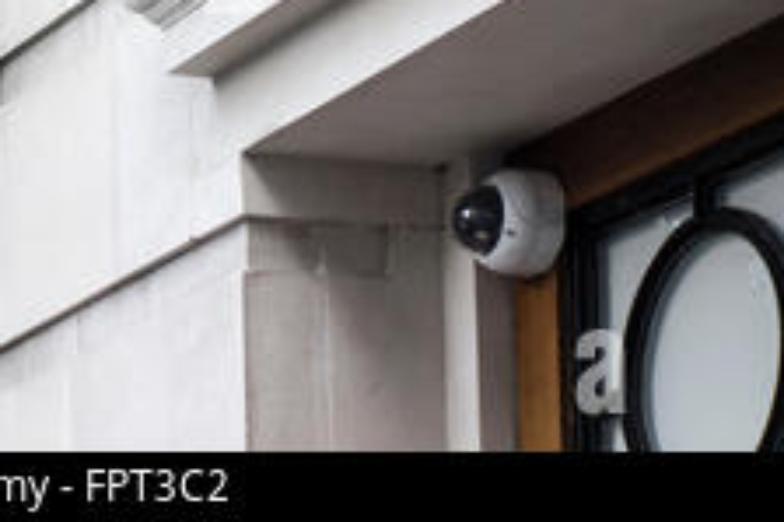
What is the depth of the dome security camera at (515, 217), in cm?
896.1
